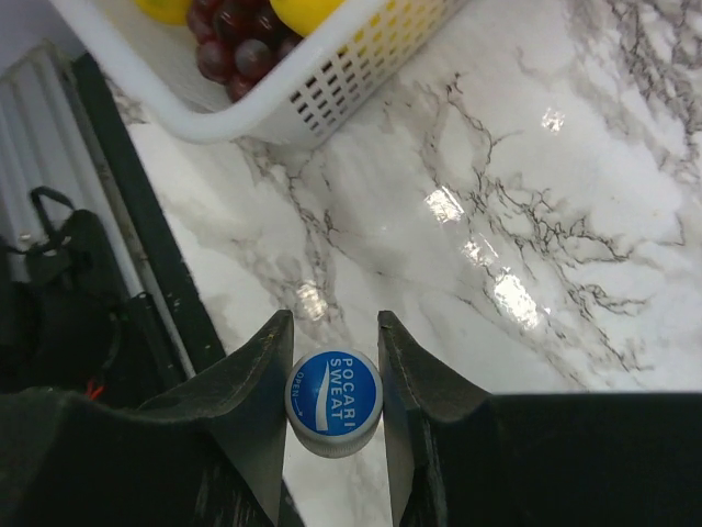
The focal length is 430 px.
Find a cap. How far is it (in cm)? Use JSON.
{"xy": [335, 389], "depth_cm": 11.7}
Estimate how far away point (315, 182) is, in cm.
28.3
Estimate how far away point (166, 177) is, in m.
0.32
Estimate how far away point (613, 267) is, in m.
0.22
